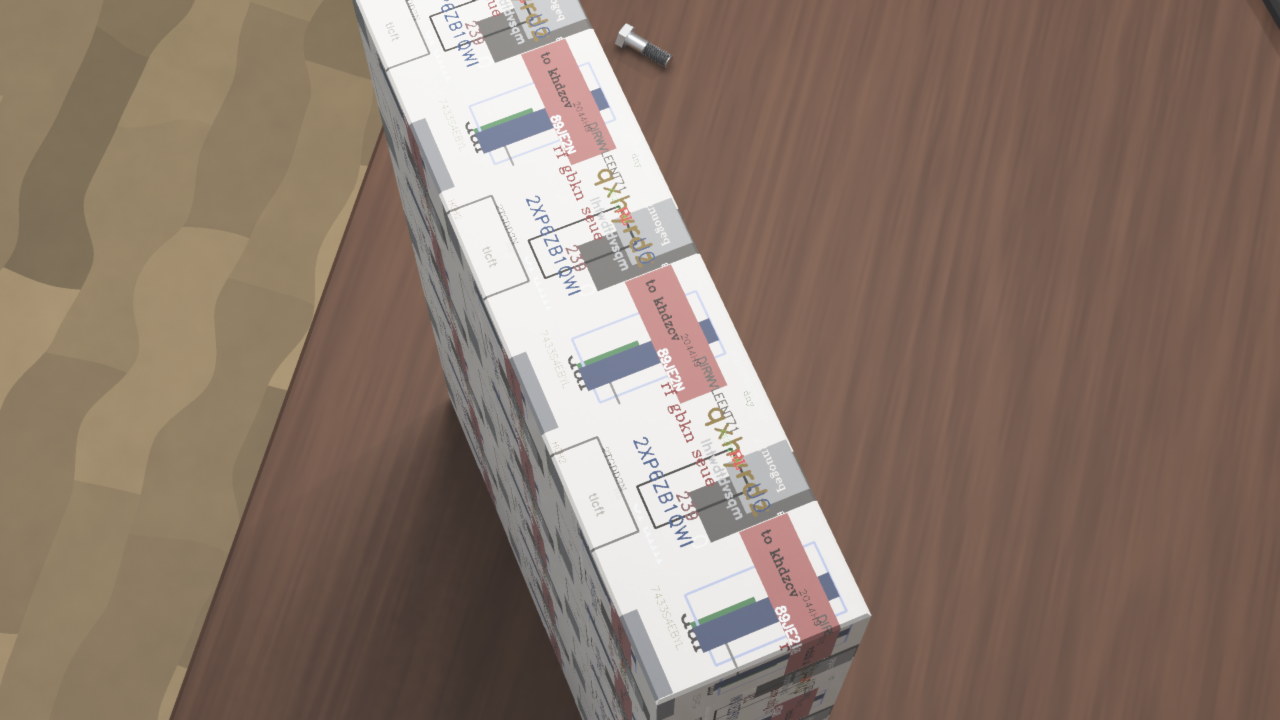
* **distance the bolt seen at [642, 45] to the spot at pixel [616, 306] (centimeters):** 37
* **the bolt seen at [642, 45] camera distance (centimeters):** 82
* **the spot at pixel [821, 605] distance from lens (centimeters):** 44
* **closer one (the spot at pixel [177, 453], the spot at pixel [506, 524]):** spot at pixel [506, 524]
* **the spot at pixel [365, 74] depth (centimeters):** 157
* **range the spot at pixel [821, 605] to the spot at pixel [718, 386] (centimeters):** 6
